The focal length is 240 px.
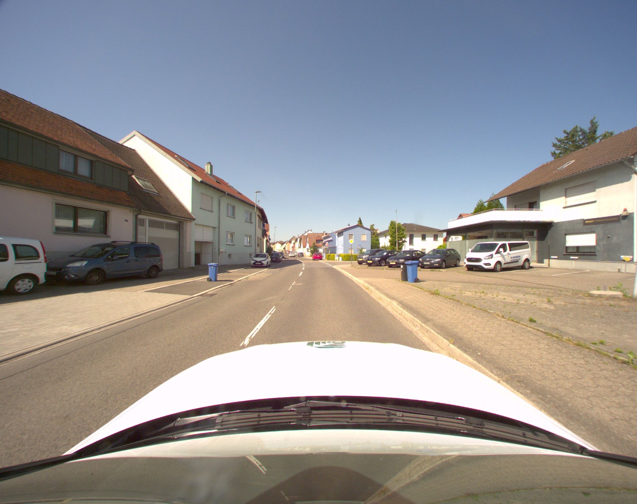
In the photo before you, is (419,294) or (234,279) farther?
(234,279)

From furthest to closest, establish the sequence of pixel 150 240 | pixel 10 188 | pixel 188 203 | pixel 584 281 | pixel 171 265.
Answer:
pixel 188 203, pixel 171 265, pixel 150 240, pixel 584 281, pixel 10 188

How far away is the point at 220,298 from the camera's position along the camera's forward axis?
331 inches

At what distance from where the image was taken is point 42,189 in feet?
31.6

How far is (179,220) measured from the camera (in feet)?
57.7

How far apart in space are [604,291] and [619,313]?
2.37 m

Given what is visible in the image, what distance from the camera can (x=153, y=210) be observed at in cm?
1491

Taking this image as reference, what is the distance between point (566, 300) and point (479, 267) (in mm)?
10665

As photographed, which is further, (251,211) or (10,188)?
(251,211)

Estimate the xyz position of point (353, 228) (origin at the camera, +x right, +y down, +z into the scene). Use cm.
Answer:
(587, -428, 4570)

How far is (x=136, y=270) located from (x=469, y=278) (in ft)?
52.6

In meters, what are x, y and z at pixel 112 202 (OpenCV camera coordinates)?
(-10.95, -2.45, 12.41)

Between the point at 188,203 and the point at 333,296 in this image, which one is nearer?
the point at 333,296

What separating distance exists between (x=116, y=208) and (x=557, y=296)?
19.1 m

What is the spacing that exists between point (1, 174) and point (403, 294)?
14.9 m

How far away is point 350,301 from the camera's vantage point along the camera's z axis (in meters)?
7.18

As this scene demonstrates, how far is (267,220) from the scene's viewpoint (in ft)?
139

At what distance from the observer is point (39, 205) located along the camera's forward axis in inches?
386

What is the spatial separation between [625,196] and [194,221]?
28484 millimetres

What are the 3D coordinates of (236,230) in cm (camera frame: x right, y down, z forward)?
(-949, -215, 2599)

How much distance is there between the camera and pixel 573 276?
1189cm

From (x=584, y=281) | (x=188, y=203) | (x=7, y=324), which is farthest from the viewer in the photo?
(x=188, y=203)

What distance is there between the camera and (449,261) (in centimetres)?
1802
